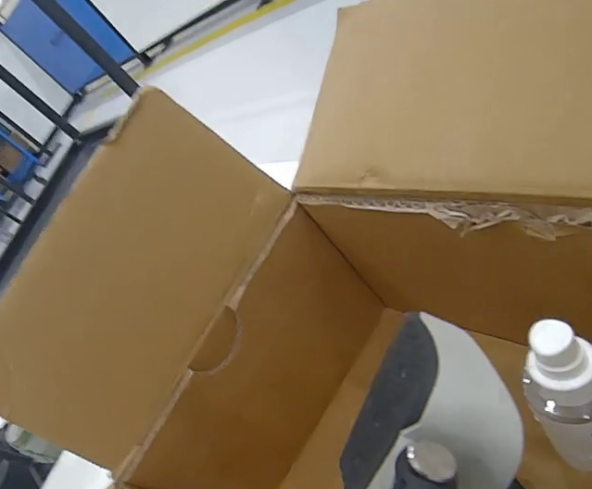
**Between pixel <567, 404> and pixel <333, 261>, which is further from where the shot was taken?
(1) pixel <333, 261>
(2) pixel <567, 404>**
1

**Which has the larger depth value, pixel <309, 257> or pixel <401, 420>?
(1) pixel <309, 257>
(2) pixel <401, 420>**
1

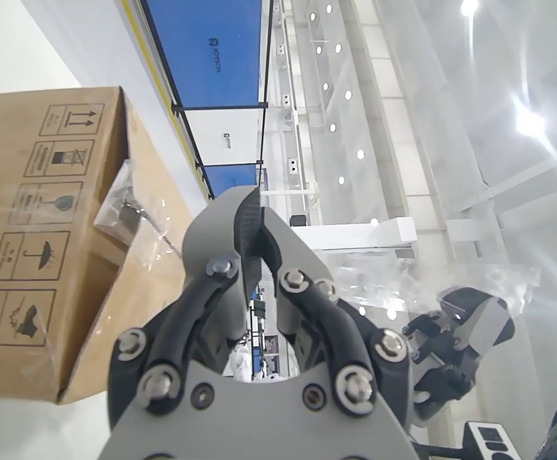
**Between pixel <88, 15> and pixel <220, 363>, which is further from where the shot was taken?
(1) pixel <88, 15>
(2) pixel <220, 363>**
1

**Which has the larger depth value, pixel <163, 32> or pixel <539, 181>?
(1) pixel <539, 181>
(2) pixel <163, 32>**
1

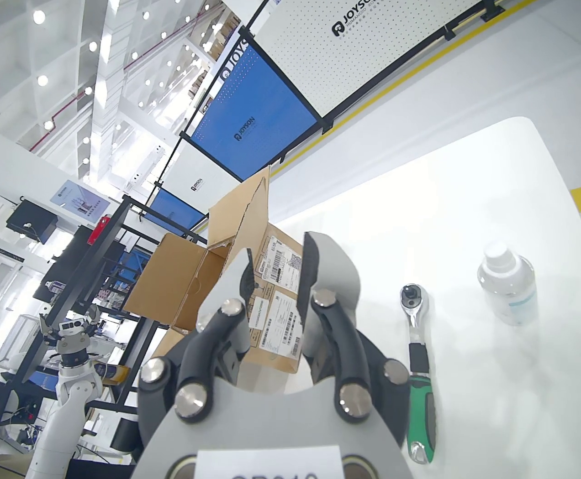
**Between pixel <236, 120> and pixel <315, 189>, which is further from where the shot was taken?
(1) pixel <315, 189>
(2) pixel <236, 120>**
2

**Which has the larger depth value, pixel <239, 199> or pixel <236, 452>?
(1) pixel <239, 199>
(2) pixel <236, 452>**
1

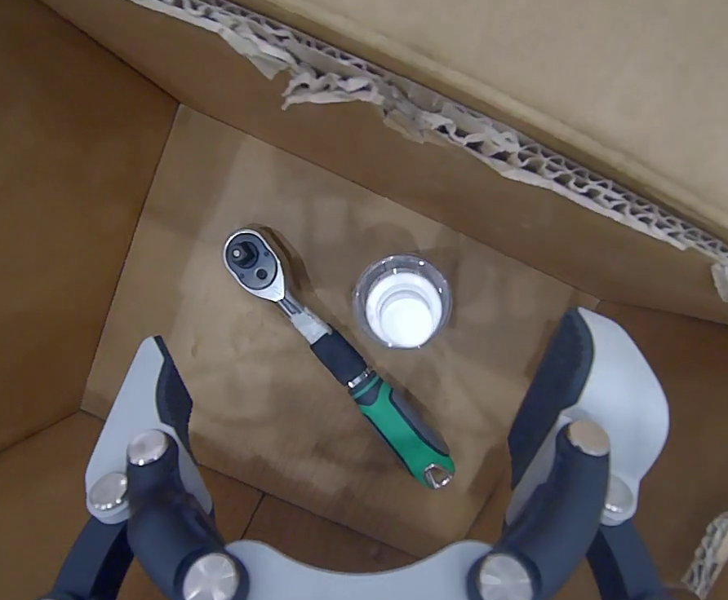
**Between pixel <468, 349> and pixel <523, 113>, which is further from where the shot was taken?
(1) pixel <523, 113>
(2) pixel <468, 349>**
2

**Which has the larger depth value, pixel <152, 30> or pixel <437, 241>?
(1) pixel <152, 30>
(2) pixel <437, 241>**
2

